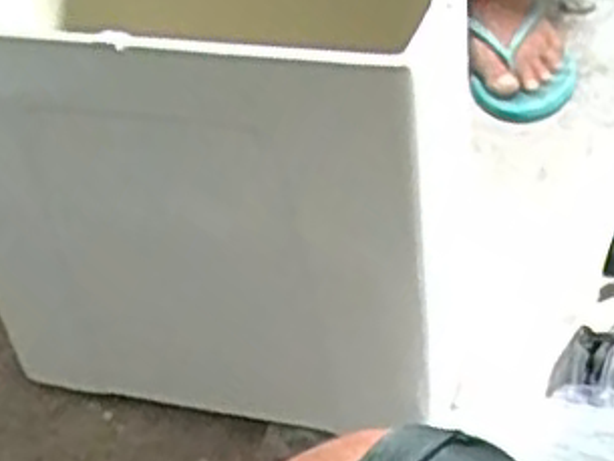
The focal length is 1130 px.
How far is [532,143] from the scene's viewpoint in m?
1.047

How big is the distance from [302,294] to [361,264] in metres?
0.049

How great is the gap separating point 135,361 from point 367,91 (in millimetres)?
316

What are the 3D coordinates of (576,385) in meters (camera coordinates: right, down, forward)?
(0.172, 0.099, 0.712)

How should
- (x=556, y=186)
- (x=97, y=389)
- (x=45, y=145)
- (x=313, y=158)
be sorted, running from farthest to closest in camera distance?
(x=556, y=186)
(x=97, y=389)
(x=45, y=145)
(x=313, y=158)

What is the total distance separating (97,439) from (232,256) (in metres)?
0.209

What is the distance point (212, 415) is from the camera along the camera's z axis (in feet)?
2.714

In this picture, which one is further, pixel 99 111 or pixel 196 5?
pixel 196 5

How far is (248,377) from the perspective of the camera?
2.586ft

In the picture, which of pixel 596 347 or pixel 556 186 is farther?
pixel 556 186

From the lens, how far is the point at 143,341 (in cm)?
80.8

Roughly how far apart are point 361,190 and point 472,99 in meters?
0.444

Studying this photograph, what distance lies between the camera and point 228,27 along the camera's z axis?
2.642 feet

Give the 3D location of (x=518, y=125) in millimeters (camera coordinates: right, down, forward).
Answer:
(201, -100, 1062)

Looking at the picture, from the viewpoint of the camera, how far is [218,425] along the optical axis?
0.829 meters

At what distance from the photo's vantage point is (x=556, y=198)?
102.2cm

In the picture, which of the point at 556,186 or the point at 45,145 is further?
the point at 556,186

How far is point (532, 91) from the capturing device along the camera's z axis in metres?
1.079

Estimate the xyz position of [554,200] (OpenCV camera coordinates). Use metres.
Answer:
(0.226, -0.028, 1.020)

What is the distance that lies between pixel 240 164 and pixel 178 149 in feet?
0.139

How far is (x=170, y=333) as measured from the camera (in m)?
0.795

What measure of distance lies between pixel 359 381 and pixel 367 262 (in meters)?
0.101

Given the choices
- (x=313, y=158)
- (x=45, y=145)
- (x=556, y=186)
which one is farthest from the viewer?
(x=556, y=186)
